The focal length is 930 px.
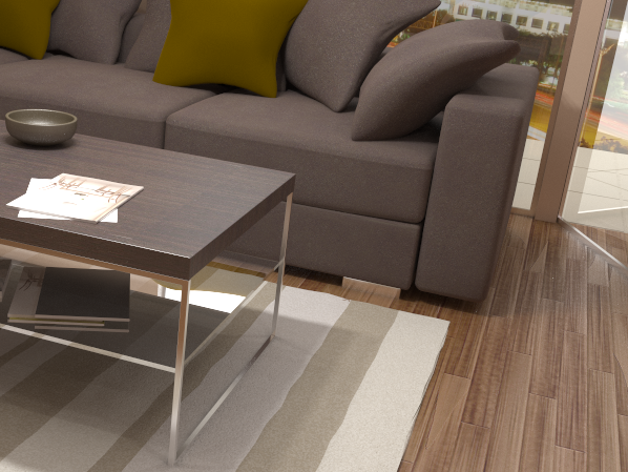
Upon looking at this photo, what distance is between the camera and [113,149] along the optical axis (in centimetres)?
288

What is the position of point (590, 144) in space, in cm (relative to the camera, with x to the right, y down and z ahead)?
(127, -42, 446)

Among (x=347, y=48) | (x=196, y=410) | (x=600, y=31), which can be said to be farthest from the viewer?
(x=600, y=31)

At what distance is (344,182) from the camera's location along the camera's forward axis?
3.39 m

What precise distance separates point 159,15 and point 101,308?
220 centimetres

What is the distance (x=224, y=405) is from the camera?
2578 millimetres

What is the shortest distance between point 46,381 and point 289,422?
2.27 ft

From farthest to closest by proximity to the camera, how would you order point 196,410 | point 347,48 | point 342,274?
point 347,48
point 342,274
point 196,410

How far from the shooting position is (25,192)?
2372 mm

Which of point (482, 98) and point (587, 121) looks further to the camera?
point (587, 121)

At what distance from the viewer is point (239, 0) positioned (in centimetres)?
395

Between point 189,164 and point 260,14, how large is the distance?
4.39 ft

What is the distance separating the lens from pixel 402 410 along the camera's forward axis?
269 centimetres

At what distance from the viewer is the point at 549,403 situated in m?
2.87

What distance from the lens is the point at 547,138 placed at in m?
4.64

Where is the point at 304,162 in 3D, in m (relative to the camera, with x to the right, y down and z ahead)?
(-0.04, -0.27, 3.41)

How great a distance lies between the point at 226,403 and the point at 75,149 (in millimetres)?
917

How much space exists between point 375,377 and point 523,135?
1.22 meters

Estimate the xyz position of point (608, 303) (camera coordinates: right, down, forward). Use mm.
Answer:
(1140, 263, 3743)

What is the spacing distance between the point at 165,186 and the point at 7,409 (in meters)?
0.74

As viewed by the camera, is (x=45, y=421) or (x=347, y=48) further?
(x=347, y=48)

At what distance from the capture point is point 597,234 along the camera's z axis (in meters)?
4.35

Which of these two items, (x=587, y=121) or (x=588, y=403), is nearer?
(x=588, y=403)
